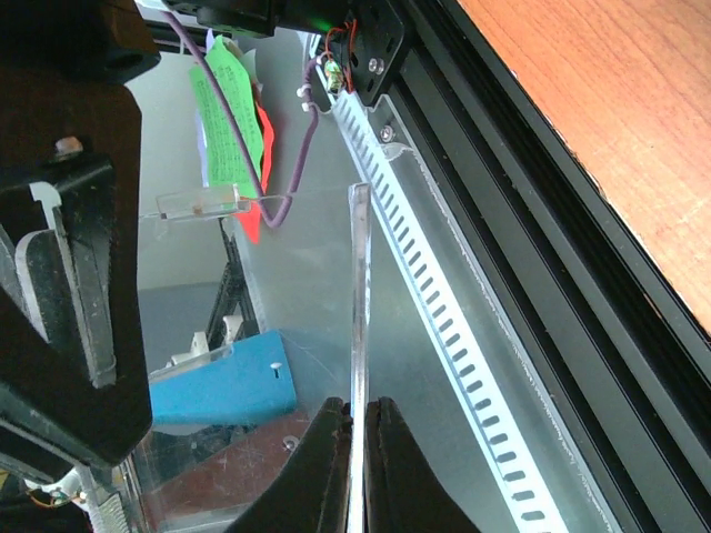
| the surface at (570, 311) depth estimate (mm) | 218 |
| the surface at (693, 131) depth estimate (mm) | 168 |
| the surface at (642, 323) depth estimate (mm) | 192 |
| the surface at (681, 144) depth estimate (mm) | 171 |
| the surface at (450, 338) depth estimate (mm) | 299 |
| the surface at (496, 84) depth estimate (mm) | 254 |
